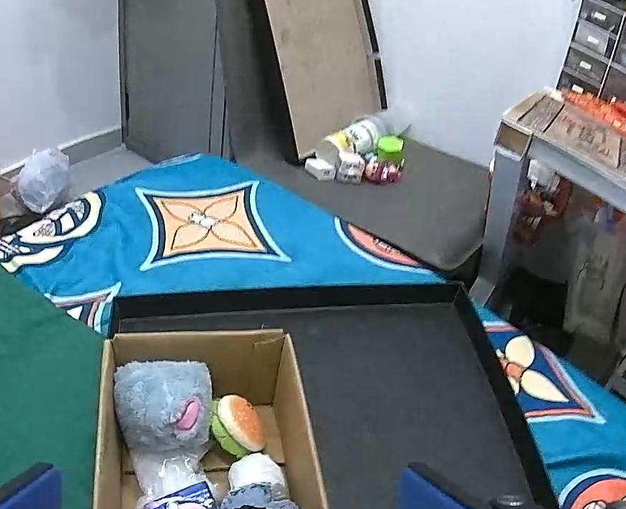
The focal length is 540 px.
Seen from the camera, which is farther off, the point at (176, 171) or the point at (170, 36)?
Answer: The point at (170, 36), I'd say.
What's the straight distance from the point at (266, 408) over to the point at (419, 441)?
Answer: roughly 15 cm
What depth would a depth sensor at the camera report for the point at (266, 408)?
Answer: That's 48 cm.
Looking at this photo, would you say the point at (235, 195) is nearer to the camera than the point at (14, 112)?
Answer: Yes.
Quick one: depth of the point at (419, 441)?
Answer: The depth is 49 cm.
